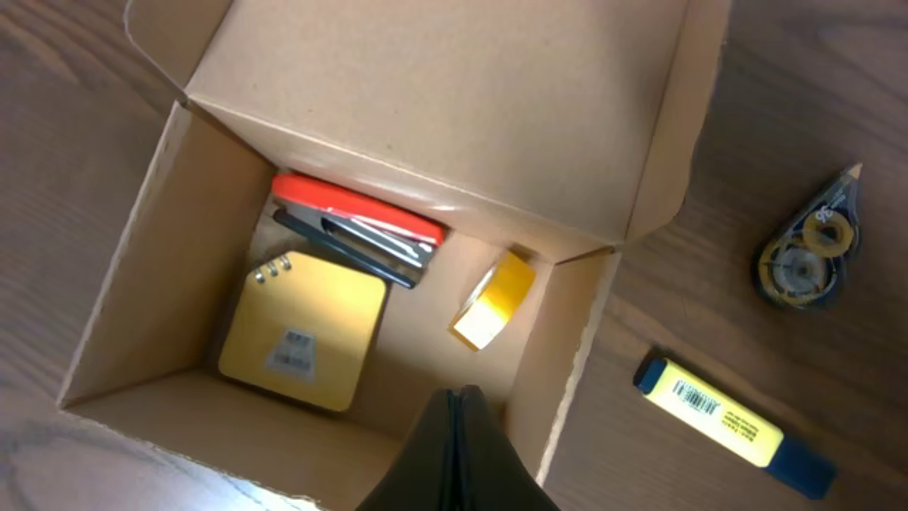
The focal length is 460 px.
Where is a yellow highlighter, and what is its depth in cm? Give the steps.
Location: (685, 396)
Edge pixels: (642, 369), (828, 485)
Apparent size = √((828 - 642)² + (485 - 369)²) = 219 px
Physical size ≈ 11.7 cm
Distance = focal length × physical size / apparent size = 460 × 11.7 / 219 = 24.6 cm
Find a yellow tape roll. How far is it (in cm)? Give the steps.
Location: (500, 293)
Edge pixels: (464, 341), (524, 261)
Apparent size = √((524 - 464)² + (341 - 261)²) = 100 px
Physical size ≈ 5.2 cm
Distance = focal length × physical size / apparent size = 460 × 5.2 / 100 = 23.9 cm
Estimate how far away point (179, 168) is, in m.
0.197
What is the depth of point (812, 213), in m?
0.271
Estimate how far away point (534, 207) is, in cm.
18.8
